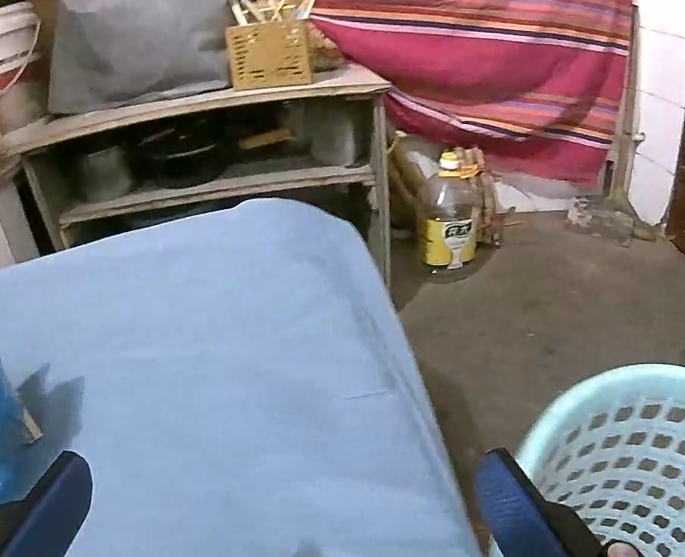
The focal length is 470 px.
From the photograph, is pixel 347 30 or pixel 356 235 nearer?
pixel 356 235

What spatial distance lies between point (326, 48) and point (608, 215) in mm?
1130

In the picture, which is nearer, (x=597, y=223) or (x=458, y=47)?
(x=458, y=47)

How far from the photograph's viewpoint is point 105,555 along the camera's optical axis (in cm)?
17.5

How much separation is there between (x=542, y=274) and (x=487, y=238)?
8.09 inches

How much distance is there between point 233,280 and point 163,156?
26.43 inches

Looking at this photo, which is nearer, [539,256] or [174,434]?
[174,434]

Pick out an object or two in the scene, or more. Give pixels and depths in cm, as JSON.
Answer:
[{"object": "yellow-labelled bottle", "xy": [448, 220], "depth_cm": 117.3}, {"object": "table", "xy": [219, 373], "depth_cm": 28.2}, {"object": "concrete floor", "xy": [582, 313], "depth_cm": 112.3}]

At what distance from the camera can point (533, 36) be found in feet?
3.860

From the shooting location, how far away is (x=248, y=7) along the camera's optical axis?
81.2 cm

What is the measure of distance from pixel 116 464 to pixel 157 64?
33.58 inches

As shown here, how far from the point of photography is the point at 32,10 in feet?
2.769

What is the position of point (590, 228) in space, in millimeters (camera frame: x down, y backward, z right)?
(-193, -1490, 883)

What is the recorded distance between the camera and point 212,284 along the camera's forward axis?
0.365m

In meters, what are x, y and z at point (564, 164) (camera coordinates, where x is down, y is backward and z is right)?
(-0.396, -1.439, 0.760)

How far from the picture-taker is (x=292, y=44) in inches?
31.61

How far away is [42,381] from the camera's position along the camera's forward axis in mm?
275

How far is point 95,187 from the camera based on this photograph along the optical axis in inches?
36.75
